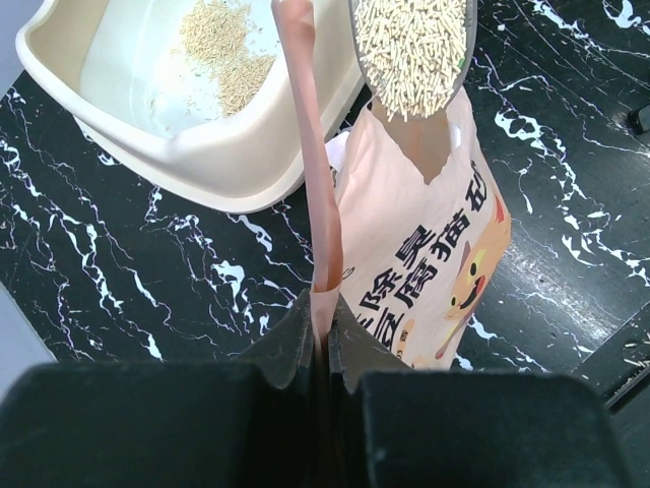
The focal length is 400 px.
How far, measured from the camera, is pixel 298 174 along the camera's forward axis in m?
0.325

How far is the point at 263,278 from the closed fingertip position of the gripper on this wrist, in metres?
0.274

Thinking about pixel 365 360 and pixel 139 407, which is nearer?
pixel 139 407

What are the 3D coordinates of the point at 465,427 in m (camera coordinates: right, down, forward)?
(0.011, 0.014, 0.031)

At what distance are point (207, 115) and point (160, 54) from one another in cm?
9.9

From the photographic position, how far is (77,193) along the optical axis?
48.6 cm

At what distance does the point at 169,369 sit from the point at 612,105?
1.415ft

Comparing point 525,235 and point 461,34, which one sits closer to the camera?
point 461,34

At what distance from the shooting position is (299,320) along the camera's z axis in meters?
0.109

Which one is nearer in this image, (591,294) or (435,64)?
(435,64)

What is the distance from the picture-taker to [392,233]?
0.557 feet

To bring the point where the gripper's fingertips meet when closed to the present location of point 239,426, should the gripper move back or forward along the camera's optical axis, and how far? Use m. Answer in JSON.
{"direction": "back", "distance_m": 0.117}

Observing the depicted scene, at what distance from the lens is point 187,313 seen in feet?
1.428

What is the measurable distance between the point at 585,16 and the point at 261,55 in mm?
316

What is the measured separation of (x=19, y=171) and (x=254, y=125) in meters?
0.426

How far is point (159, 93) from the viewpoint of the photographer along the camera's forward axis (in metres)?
0.461

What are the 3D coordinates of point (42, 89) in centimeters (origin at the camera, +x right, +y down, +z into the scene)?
(-37.2, -20.7, 51.3)

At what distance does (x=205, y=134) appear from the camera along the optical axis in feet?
0.863

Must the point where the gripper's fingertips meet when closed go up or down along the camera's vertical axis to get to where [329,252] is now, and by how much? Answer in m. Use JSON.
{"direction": "up", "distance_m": 0.018}

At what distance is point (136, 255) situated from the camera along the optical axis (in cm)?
45.7

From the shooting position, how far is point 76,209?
1.589 feet

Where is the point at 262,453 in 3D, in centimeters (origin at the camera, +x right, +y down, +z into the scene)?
(-0.7, 2.2, 4.3)

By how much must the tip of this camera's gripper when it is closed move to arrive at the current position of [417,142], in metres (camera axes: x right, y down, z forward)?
(0.042, -0.065, 0.024)

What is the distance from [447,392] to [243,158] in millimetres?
273

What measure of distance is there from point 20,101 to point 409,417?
67.3 centimetres

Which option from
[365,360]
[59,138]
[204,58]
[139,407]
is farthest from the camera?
[59,138]

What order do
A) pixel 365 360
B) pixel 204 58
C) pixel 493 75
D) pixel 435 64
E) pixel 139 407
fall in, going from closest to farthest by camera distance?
pixel 139 407 < pixel 365 360 < pixel 435 64 < pixel 493 75 < pixel 204 58
